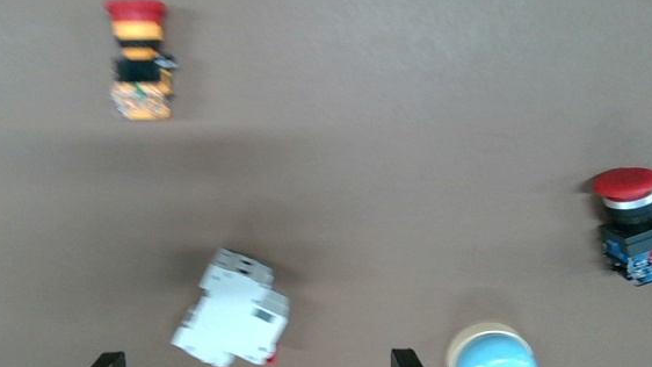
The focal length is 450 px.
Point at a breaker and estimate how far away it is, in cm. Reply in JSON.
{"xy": [231, 309], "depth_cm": 32.7}
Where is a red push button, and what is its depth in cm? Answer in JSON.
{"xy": [625, 222], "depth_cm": 30.9}
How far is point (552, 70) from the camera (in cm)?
31.1
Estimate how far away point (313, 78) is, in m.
0.320
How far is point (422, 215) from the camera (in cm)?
34.0
